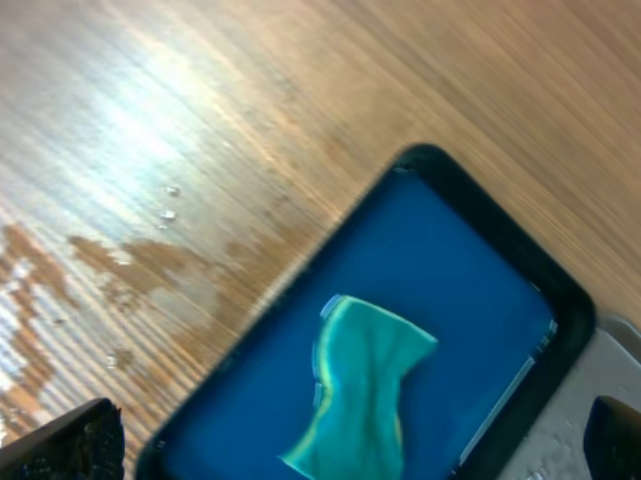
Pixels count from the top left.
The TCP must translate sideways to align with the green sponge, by 0.4 inches to the right.
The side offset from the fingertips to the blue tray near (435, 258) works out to 2.3 inches to the right.
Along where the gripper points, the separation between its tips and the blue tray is 9.0 inches.
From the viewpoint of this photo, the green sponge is 11.4 inches away.
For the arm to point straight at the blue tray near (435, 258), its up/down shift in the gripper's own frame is 2.9 inches down.
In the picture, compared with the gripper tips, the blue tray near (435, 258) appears higher.
